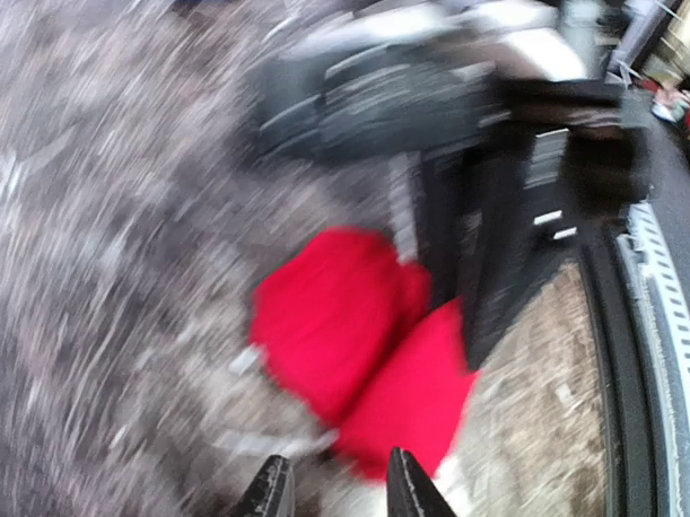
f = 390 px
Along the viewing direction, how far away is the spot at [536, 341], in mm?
Approx. 174 mm.

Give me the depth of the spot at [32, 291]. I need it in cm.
Approx. 13.0 cm.

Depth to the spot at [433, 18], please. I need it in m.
Approx. 0.068 m.

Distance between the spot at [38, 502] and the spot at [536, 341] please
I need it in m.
Approx. 0.227 m.

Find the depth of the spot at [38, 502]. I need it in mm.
Approx. 88 mm.

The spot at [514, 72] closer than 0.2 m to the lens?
Yes.

